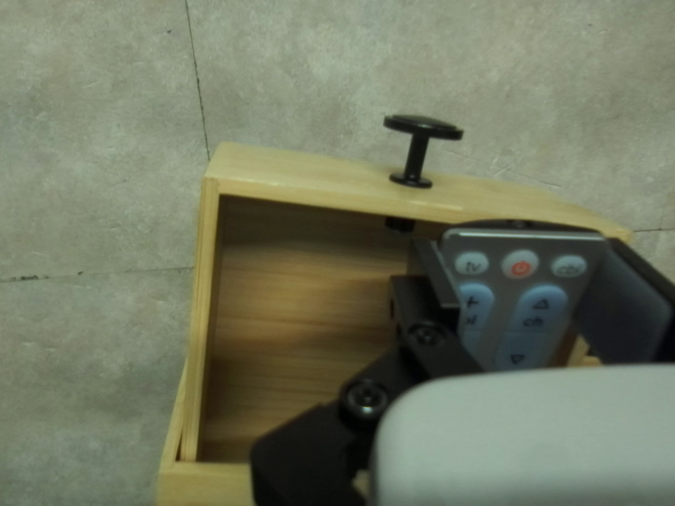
How far into the scene is the grey remote control @ (508,272), counting from the camera (millimeters)? -> Approx. 160 millimetres
Compute the norm of the vector from the open drawer @ (302,318) to the grey remote control @ (508,272). Report lengths in millimeters. -> Approx. 121 millimetres
Would you say the spot at (221,93) is behind the spot at (519,268), depth-wise, from the camera's view? -> Yes
Tell me the distance between the spot at (519,268) and the spot at (638,193). Report lengths in millimeters. -> Approx. 244 millimetres
Estimate the distance between the camera and the open drawer @ (302,318). Report lengths in millimeters. -> Approx. 253 millimetres
Please identify which of the spot at (267,79) and the spot at (362,239) is nearest the camera. -> The spot at (362,239)
